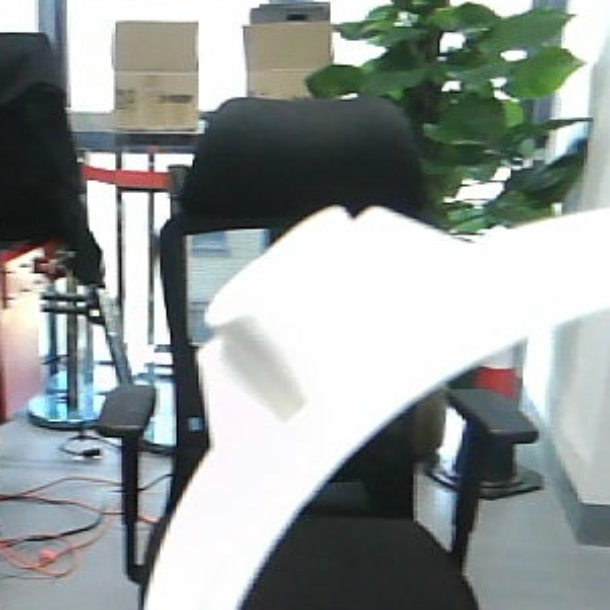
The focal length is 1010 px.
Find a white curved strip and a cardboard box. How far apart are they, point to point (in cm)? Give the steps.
White curved strip: at (371, 307), depth ≈ 10.2 cm
Cardboard box: at (155, 53), depth ≈ 273.1 cm
Offset across the image ≈ 99.0 cm
Depth offset = 273.1 − 10.2 = 262.9 cm
Total distance = √(offset across the image² + depth offset²) = √(99.0² + 262.9²) = 280.9 cm
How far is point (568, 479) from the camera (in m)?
2.543
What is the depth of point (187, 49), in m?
2.697
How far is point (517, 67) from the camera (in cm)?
258.3
